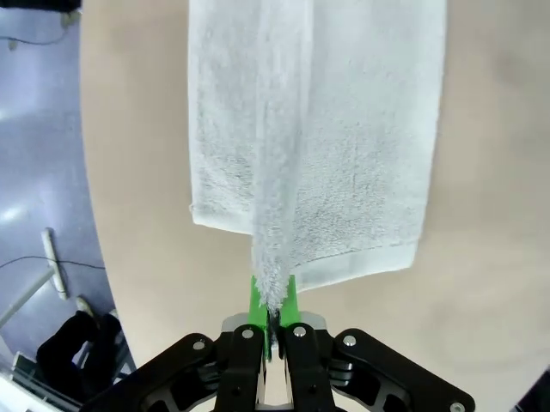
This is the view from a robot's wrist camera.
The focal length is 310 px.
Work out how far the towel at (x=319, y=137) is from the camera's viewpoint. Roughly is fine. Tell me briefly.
Roughly 19 centimeters from the viewpoint.

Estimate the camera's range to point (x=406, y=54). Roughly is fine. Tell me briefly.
Roughly 17 centimeters.

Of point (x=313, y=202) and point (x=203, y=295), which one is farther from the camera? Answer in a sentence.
Point (x=203, y=295) is further.

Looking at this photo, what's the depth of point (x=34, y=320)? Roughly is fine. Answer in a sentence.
That's 187 centimeters.

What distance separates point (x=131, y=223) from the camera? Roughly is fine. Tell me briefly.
26 centimeters.

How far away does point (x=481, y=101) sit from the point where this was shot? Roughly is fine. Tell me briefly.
18 centimeters, roughly.

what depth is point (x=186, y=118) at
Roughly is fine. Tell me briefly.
21 centimeters or so.

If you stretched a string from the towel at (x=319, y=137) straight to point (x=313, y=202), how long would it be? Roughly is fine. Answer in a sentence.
It comes to 4 centimeters.

